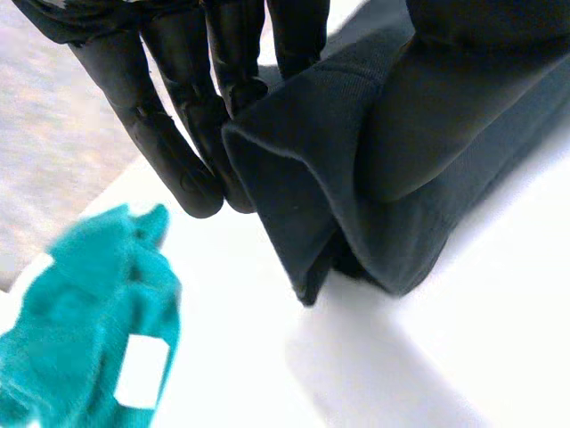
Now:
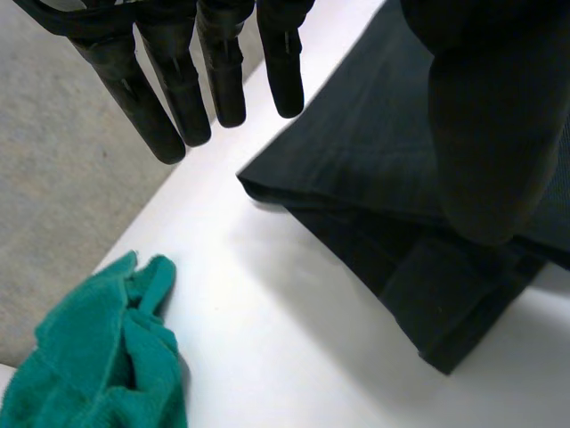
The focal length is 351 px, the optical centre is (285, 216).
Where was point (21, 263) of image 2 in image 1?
[19, 200]
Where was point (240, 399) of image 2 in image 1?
[222, 295]
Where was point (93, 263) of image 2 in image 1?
[81, 207]
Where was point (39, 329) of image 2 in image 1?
[55, 249]
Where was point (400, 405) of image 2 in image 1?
[325, 290]
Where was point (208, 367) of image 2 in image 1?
[199, 279]
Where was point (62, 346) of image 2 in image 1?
[77, 261]
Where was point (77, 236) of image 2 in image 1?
[73, 182]
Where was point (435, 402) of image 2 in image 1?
[344, 287]
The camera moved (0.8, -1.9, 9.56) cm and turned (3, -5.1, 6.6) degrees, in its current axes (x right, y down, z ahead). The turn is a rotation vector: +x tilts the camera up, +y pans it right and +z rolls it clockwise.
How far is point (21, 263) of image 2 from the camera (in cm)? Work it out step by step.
In image 1: (19, 200)
Lens distortion: small
Corrected for the turn = (19, 200) rotated by (-3, 5.1, -6.6) degrees = (66, 246)
Disparity in x = 66 - 21 = 45 px
Pixels from centre = 66 - 285 = -219 px
Depth = (focal length * move right - pixels from centre * move ahead) / disparity = (351 * 0.8 - (-219) * 9.56) / 45 = (280.8 - (-2093.64)) / 45 = 2374.44 / 45 = 52.8 cm
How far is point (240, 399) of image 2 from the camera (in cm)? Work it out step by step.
In image 1: (222, 295)
Lens distortion: small
Corrected for the turn = (222, 295) rotated by (-3, 5.1, -6.6) degrees = (264, 319)
Disparity in y = 319 - 399 = -80 px
Pixels from centre = 319 - 216 = 103 px
Depth = (focal length * move down - pixels from centre * move ahead) / disparity = (351 * (-1.9) - 103 * 9.56) / (-80) = (-666.9 - 984.68) / (-80) = -1651.58 / (-80) = 20.6 cm
